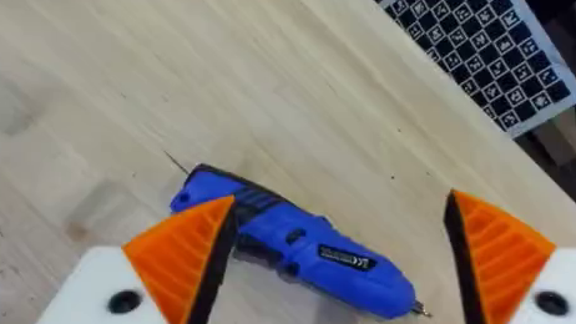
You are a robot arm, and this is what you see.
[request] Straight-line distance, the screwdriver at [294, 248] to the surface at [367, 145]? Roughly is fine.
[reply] approximately 16 centimetres
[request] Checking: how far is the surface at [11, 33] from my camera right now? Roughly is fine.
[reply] approximately 36 centimetres
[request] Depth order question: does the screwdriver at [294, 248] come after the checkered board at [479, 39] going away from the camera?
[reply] no
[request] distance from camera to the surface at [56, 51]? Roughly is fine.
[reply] approximately 37 centimetres
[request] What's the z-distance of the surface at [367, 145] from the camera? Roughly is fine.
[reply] approximately 45 centimetres
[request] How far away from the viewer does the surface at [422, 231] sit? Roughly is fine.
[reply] approximately 44 centimetres
